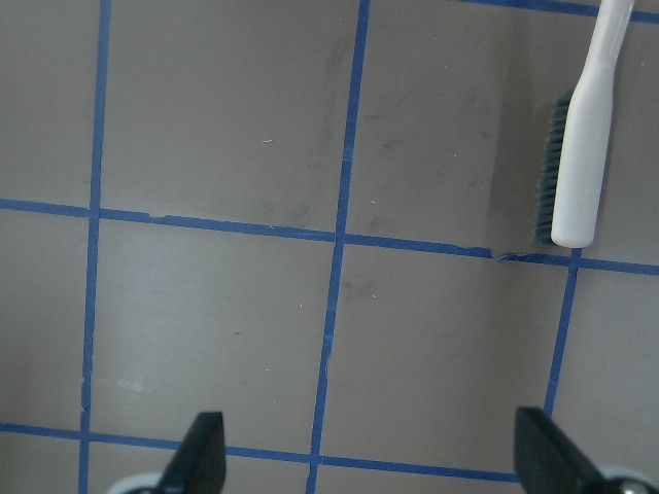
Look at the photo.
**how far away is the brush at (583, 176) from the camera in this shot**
approximately 0.412 m

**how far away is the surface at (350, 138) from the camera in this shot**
approximately 0.464 m

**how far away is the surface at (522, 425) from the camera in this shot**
approximately 0.140 m

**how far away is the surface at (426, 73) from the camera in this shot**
approximately 0.456 m

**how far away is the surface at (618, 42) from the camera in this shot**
approximately 0.400 m

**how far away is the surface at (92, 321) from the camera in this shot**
approximately 0.491 m

